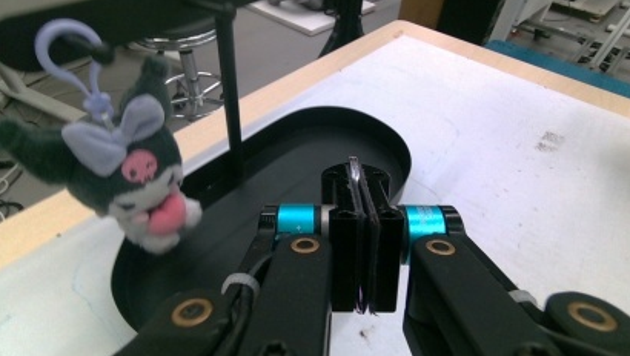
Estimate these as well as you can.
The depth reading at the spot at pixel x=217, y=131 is 41.2 centimetres.
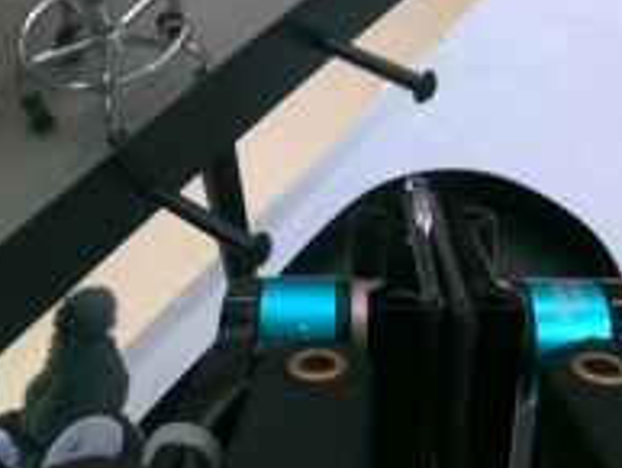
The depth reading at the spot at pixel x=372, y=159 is 41.3 centimetres.
